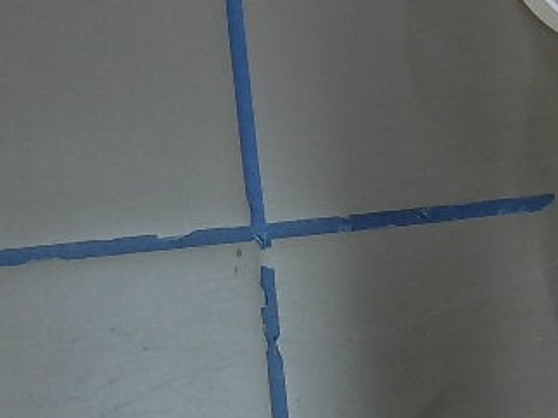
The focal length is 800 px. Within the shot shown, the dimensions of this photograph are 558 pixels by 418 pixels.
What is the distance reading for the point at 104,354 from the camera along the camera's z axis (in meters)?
0.512

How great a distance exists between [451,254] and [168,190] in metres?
0.180

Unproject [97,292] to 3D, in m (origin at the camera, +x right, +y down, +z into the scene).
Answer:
(-0.111, 0.052, 0.511)

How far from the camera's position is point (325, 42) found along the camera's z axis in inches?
19.48

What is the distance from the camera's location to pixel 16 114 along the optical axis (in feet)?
1.675

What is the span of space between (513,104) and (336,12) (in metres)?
0.124

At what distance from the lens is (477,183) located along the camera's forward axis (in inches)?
19.31

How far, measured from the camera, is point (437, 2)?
0.489 m

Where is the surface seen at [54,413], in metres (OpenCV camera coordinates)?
(-0.138, 0.127, 0.516)

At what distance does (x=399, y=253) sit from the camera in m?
0.495

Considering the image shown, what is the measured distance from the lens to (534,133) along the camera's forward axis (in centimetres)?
48.7

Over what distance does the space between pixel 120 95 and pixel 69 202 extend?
7.2cm

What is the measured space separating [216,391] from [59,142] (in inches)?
7.12

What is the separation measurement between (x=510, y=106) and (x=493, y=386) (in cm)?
17.7

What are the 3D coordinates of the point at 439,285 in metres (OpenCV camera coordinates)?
(0.100, 0.048, 0.494)

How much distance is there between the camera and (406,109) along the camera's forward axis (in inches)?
19.39

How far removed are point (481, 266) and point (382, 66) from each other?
0.139m

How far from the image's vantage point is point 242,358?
505 millimetres
